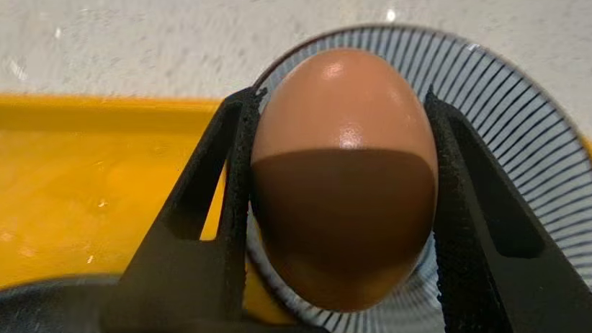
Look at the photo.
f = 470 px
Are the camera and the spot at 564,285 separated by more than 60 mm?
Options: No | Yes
Yes
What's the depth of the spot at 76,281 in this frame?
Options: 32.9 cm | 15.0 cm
15.0 cm
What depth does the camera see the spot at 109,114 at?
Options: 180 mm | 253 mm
180 mm
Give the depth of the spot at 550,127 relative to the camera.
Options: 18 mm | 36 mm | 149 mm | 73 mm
149 mm
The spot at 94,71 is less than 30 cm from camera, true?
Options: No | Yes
Yes
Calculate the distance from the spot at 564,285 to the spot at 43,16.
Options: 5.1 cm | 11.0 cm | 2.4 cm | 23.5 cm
23.5 cm
